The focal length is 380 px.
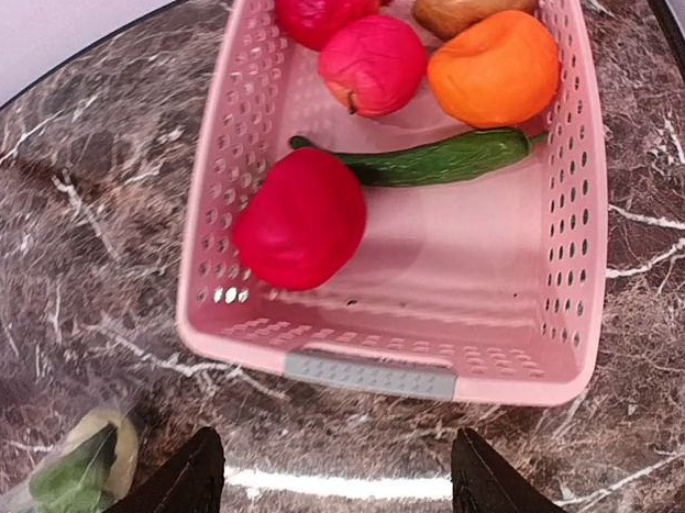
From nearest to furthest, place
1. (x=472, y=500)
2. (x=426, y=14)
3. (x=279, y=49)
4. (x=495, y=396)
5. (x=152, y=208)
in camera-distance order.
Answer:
(x=472, y=500), (x=495, y=396), (x=426, y=14), (x=279, y=49), (x=152, y=208)

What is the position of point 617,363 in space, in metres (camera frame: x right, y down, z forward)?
(0.190, 0.073, 0.205)

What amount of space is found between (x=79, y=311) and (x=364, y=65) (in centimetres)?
34.2

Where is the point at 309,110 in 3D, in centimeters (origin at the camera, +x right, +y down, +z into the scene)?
(-2.4, -11.0, 26.7)

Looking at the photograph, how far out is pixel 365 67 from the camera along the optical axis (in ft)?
0.646

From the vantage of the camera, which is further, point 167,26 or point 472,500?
point 167,26

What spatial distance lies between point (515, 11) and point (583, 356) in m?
0.191

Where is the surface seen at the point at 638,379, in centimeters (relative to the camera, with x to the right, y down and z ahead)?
(20.9, 8.6, 19.9)

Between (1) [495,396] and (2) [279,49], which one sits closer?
(1) [495,396]

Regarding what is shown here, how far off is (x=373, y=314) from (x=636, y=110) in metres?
0.256

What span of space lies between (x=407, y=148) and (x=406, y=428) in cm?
18.4

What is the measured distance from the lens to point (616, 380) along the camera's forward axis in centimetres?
20.4

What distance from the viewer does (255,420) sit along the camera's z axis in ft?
0.853

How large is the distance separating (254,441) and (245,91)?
0.821 feet

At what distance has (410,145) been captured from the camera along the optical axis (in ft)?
0.814

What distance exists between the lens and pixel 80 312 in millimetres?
312

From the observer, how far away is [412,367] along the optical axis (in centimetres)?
16.6

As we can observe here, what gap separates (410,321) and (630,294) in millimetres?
159

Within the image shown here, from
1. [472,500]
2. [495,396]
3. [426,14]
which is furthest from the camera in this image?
[426,14]

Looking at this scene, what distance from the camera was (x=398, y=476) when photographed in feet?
0.764

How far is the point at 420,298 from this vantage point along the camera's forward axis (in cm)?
24.0

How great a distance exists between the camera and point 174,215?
292 millimetres

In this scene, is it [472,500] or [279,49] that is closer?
[472,500]
